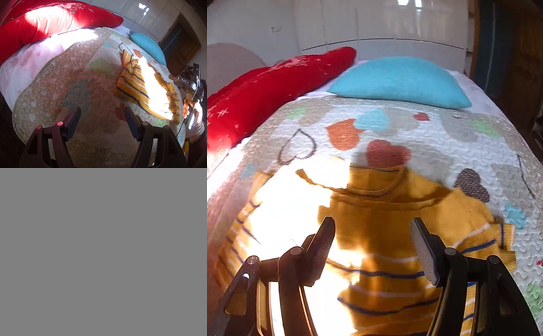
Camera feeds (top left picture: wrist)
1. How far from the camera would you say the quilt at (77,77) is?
Looks like 18.5cm.
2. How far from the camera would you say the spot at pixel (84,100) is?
Looks like 15.8cm.
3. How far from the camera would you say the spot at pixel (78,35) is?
Looks like 32.0cm.
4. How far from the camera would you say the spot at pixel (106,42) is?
Looks like 36.1cm.
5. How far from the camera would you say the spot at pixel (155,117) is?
Looks like 21.4cm.
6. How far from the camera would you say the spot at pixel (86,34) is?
Looks like 34.4cm.
